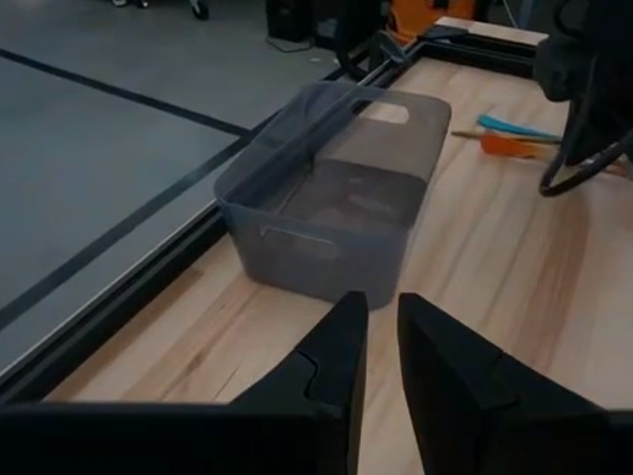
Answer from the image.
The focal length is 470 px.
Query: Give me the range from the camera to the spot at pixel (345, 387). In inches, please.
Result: About 2.5 inches from the camera.
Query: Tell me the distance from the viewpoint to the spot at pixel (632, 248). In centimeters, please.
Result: Its depth is about 37.7 centimeters.
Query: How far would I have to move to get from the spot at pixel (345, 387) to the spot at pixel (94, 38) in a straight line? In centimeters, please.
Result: Best guess: 367.4 centimeters.
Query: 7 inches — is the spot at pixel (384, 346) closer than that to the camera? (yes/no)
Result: no
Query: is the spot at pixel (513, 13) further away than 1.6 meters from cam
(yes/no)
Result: yes
